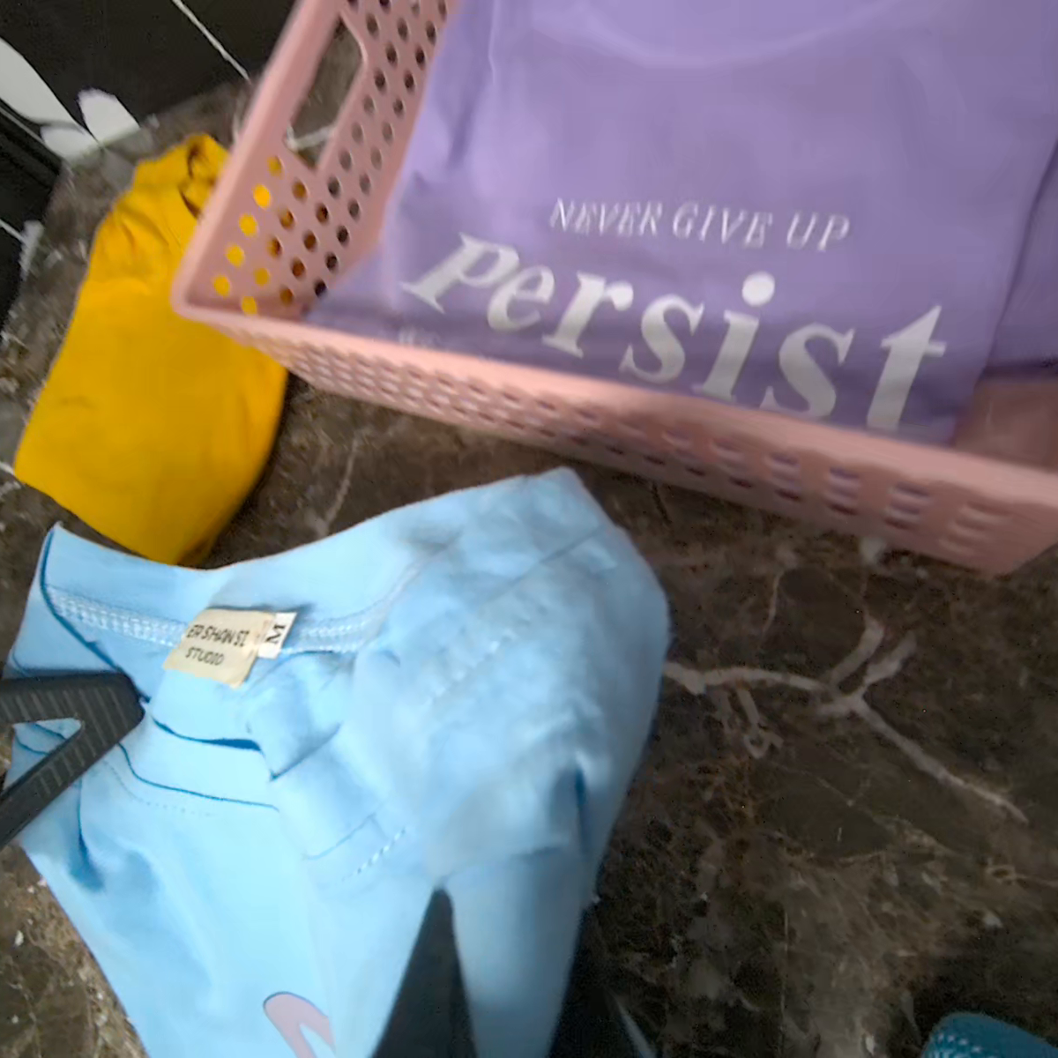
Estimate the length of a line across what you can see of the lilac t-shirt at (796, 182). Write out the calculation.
Real span ≈ 24.0 cm
Edges: (421, 114), (1029, 225)
Apparent span = √((1029 - 421)² + (225 - 114)²) = 618 px
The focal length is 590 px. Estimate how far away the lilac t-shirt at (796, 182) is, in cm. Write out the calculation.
Depth = focal length × real span / apparent span = 590 × 24.0 / 618 = 22.9 cm
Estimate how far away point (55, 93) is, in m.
0.534
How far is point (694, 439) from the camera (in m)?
0.160
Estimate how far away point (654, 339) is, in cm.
21.5
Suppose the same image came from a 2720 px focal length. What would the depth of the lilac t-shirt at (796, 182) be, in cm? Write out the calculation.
Depth = focal length × real span / apparent span = 2720 × 24.0 / 618 = 105.6 cm
